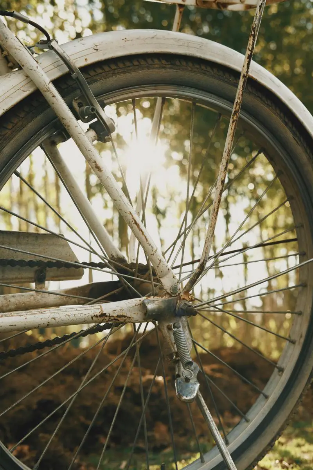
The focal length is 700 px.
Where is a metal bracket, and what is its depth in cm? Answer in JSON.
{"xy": [86, 91], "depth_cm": 92.6}
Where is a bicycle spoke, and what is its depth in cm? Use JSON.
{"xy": [188, 186], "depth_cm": 103.1}
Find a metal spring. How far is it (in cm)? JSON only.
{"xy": [182, 346], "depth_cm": 94.6}
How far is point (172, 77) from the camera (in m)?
1.00
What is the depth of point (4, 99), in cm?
87.5
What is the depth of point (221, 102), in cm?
103.2
